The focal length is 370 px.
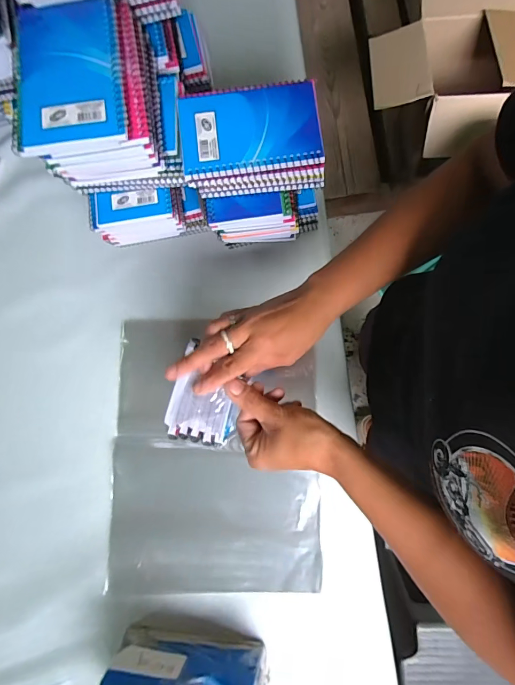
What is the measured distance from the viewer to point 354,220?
1279 mm

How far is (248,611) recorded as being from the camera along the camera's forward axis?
45.1 cm

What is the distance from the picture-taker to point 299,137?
32.7 centimetres

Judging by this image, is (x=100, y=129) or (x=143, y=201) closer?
(x=100, y=129)

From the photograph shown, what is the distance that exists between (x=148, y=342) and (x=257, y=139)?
0.29 metres

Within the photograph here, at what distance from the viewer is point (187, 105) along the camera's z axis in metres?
0.34

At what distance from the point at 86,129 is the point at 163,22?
0.559 feet

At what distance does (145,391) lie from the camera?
49.4cm

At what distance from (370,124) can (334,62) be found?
251mm

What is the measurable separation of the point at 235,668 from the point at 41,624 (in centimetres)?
24.0

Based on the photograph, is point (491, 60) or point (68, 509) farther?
point (491, 60)

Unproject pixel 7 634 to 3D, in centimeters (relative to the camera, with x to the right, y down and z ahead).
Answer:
(-29.0, 34.1, 48.6)

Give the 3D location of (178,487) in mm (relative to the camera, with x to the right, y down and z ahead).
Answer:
(-92, 175, 472)

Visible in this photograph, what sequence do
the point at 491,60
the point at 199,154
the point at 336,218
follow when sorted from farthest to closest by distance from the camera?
the point at 336,218
the point at 491,60
the point at 199,154

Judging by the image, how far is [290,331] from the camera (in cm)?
32.9

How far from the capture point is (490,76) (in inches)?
37.07

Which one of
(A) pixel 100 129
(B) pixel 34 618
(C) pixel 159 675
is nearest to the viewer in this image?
(A) pixel 100 129

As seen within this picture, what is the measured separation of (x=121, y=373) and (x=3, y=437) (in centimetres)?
17.7

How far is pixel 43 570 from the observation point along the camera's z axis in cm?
49.3

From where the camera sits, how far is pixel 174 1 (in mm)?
337

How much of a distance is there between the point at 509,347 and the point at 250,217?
0.28 metres

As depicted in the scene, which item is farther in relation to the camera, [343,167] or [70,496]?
[343,167]

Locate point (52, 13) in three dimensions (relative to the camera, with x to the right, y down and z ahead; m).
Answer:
(-0.172, -0.282, 0.310)
